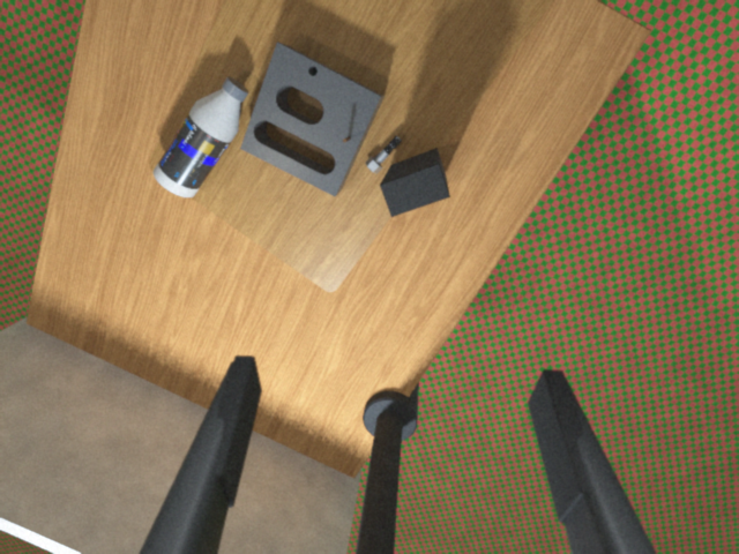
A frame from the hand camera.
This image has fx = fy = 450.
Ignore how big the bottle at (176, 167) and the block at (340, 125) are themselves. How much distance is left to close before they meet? 1.7cm
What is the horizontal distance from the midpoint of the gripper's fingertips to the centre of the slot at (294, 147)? 15.9cm
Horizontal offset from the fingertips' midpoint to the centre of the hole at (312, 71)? 17.0cm
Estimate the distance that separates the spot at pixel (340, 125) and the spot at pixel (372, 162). 6.6cm
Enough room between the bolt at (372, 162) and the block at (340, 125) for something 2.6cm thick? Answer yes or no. no
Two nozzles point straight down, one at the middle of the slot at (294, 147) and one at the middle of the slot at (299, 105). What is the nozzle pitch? 5.0cm
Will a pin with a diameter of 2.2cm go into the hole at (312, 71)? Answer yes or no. no
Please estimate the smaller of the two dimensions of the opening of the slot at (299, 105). 3.1cm
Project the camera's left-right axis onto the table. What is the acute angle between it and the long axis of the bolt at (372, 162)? 47 degrees
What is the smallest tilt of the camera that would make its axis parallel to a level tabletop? 67 degrees
